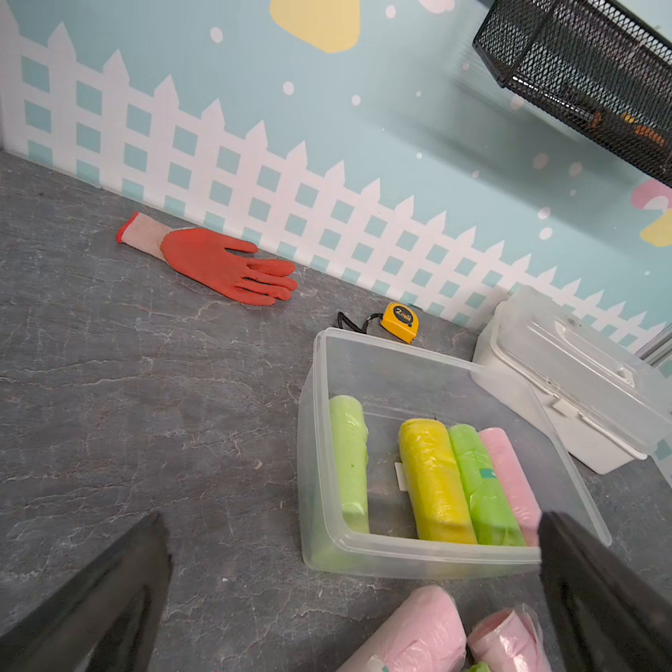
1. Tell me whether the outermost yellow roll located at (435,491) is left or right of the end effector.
Right for the outermost yellow roll located at (435,491).
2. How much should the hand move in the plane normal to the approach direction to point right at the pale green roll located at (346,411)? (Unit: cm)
In the tool frame, pointing the fingers straight at the pale green roll located at (346,411) calls for a shift of 0.3 cm left and 15.2 cm down.
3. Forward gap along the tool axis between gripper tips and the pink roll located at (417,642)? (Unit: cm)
8.1 cm forward.
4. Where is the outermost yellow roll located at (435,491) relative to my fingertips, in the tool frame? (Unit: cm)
Move the gripper 8.4 cm right, 20.9 cm down and 19.4 cm forward.
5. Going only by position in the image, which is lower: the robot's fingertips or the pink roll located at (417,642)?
In the image, the pink roll located at (417,642) appears lower than the robot's fingertips.
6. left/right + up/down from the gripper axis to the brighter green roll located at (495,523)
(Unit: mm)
Aligning the claw with the brighter green roll located at (495,523) in the end effector's frame takes 143 mm right and 240 mm down.
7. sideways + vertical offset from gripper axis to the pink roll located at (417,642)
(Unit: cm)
To line the gripper up with the pink roll located at (417,642) in its own frame, it should move 4.8 cm right and 22.0 cm down.
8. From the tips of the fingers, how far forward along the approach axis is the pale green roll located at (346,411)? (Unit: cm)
23.5 cm from the fingertips.
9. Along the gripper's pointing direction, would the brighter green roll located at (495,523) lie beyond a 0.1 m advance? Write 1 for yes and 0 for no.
1
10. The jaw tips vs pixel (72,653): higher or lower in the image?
The jaw tips are higher in the image.
